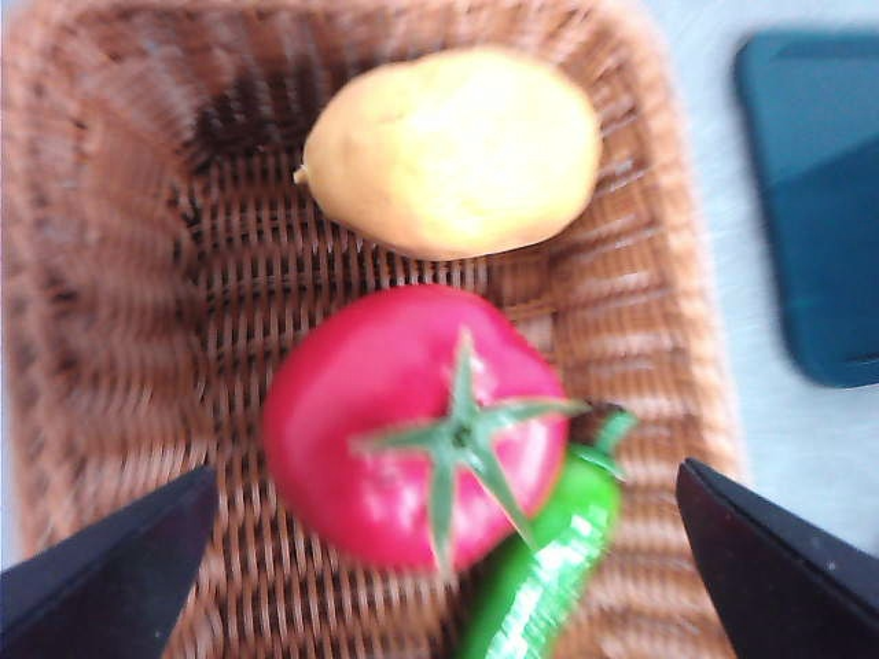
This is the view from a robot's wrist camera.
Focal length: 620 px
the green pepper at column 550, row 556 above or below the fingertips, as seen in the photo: Below.
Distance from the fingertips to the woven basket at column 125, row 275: 124mm.
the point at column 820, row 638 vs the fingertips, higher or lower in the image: Lower.
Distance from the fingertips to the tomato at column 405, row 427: 28mm.
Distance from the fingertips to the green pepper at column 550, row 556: 88mm.
